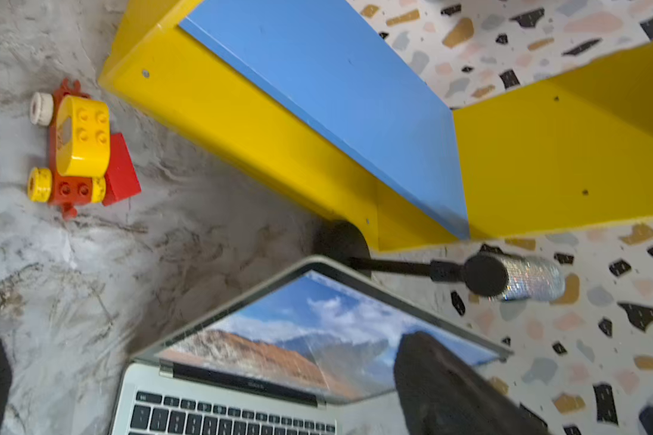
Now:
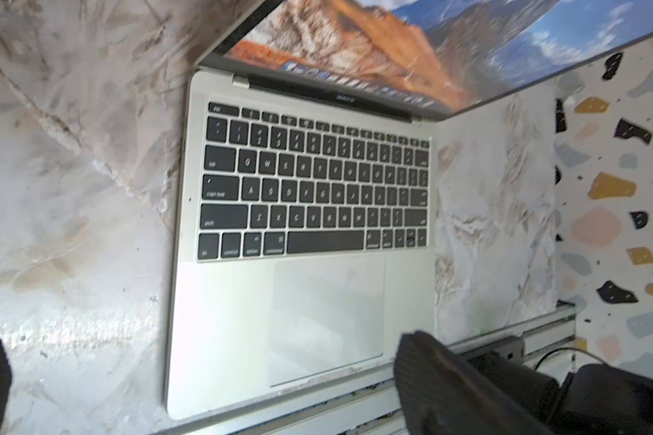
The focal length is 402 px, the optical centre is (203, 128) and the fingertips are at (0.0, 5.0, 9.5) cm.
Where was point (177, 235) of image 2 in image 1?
out of view
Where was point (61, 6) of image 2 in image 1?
[37, 310]
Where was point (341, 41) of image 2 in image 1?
[241, 354]
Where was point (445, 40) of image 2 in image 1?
[320, 360]
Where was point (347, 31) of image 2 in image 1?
[244, 350]
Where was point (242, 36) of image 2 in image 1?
[167, 347]
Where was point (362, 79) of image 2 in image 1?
[265, 375]
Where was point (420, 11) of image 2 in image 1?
[293, 345]
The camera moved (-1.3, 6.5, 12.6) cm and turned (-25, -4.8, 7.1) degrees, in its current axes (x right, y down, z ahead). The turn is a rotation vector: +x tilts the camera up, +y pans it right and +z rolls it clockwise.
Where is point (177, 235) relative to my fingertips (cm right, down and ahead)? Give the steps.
Match in image 1: out of view, so can't triangulate
Depth ≈ 26.9 cm
Right of the camera ≈ -1.7 cm
Down from the camera ≈ 6.7 cm
From the fingertips = (right, down, depth) - fingertips = (-1.7, 6.7, 26.9) - (0.0, 5.0, 9.5) = (-1.7, 1.7, 17.4) cm
Between the fingers? no
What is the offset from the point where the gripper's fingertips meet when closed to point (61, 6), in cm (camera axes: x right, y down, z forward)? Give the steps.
Match in image 1: (37, 310)
Lens distortion: small, but non-square pixels can throw off triangulation
Depth ≈ 23.2 cm
Right of the camera ≈ -8.2 cm
Down from the camera ≈ -6.6 cm
From the fingertips = (right, down, depth) - fingertips = (-8.2, -6.6, 23.2) - (0.0, 5.0, 9.5) = (-8.2, -11.6, 13.7) cm
Between the fingers? no
